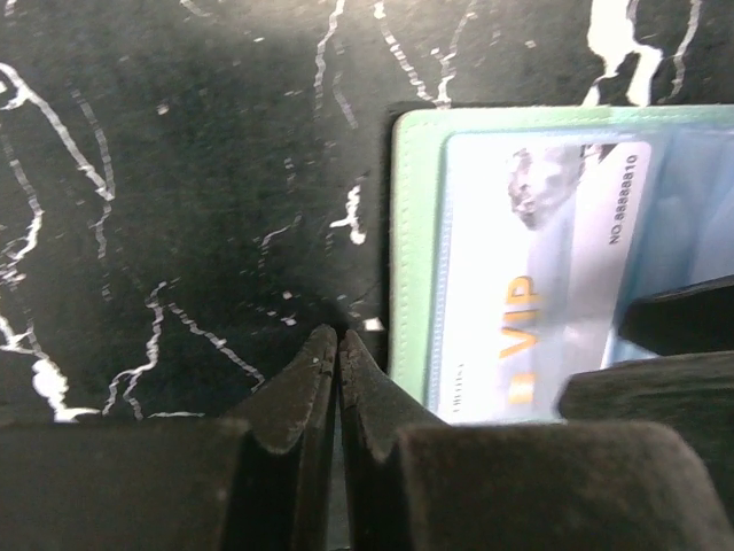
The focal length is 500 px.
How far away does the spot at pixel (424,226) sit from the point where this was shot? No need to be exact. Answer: 137 mm
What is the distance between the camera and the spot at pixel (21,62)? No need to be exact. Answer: 108 mm
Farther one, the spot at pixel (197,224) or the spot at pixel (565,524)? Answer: the spot at pixel (197,224)
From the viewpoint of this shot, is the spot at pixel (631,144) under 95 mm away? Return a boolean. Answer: false
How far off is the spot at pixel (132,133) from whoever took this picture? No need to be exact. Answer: 118 mm
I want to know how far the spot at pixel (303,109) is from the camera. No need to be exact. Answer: 123 mm
